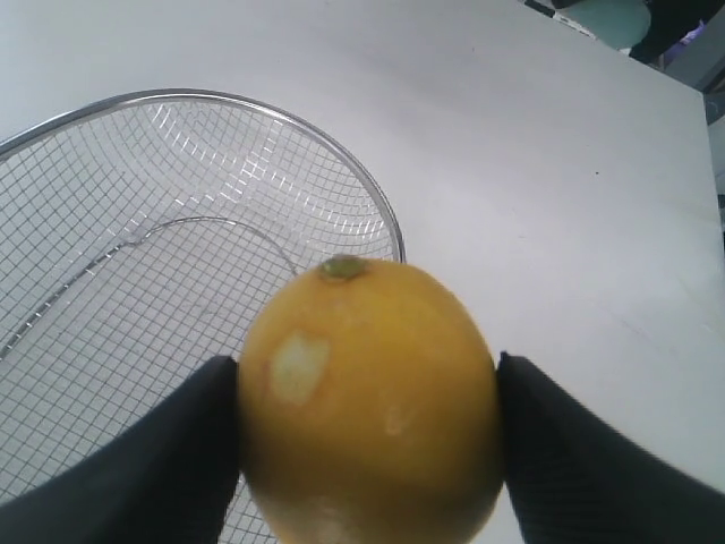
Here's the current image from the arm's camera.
Seen from the camera, the spot at x=683, y=491 lies at a depth of 7.0 cm.
From the lens, the lemon at x=368, y=409 is about 9.3 cm away.
In this image, the depth of the basket at x=227, y=101 is roughly 31.8 cm.
The range from the camera to the spot at x=412, y=296 is 10.6 cm.
Along the camera's viewing axis, the spot at x=297, y=441 is 9.5 cm out.
Between the spot at x=448, y=351 and the spot at x=671, y=436, the one closer to the camera is the spot at x=448, y=351.
distance from the spot at x=448, y=351 to the basket at x=227, y=101 is roughly 25.7 cm
The spot at x=599, y=433 lies at roughly 8.5 cm from the camera.
